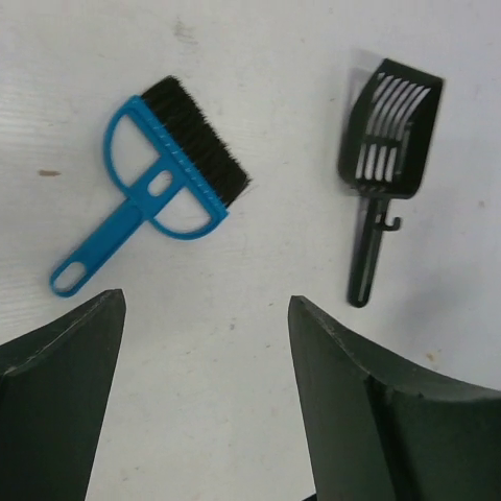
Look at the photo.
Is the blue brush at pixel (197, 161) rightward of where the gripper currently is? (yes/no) no
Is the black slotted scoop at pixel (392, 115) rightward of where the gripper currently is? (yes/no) yes
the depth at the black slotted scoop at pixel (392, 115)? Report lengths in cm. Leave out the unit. 38.8
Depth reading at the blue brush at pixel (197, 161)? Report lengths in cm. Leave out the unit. 29.0
